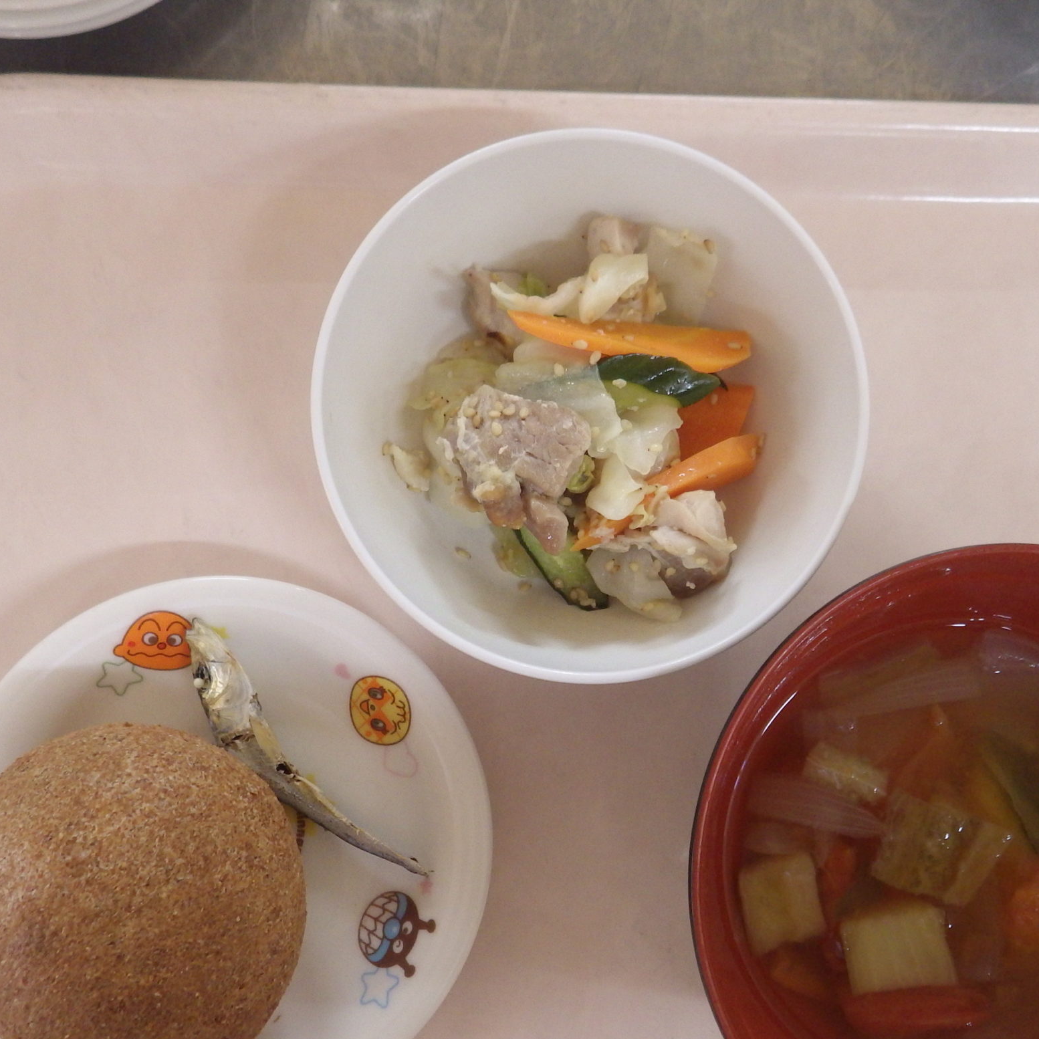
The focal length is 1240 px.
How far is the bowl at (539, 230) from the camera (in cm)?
26.5
